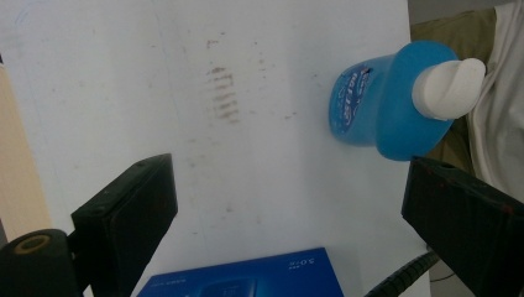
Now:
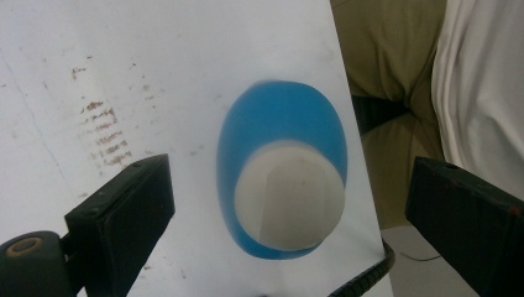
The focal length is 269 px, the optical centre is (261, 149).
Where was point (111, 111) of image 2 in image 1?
[230, 76]
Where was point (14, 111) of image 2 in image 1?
[155, 67]
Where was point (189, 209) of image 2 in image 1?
[274, 164]
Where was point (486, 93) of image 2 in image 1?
[516, 106]
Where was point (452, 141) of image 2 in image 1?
[482, 147]
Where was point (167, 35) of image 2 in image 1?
[284, 24]
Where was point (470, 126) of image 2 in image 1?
[499, 134]
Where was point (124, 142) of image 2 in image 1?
[234, 102]
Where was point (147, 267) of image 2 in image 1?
[229, 210]
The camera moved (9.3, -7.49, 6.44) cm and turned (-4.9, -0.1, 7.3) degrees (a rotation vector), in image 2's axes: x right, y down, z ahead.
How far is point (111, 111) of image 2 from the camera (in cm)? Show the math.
Match in image 1: (230, 76)
Lens distortion: small
Corrected for the turn = (230, 76) rotated by (4.9, 0.1, -7.3) degrees = (219, 55)
Shift in x = 219 - 111 = 108 px
Pixels from centre = 219 - 261 = -42 px
Depth = (focal length * move right - pixels from centre * move ahead) / shift = (269 * 9.3 - (-42) * 6.44) / 108 = (2501.7 - (-270.48)) / 108 = 2772.18 / 108 = 25.7 cm
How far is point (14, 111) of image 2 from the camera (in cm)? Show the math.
Match in image 1: (155, 67)
Lens distortion: small
Corrected for the turn = (155, 67) rotated by (4.9, 0.1, -7.3) degrees = (141, 56)
Shift in x = 141 - 14 = 127 px
Pixels from centre = 141 - 261 = -120 px
Depth = (focal length * move right - pixels from centre * move ahead) / shift = (269 * 9.3 - (-120) * 6.44) / 127 = (2501.7 - (-772.8)) / 127 = 3274.5 / 127 = 25.8 cm
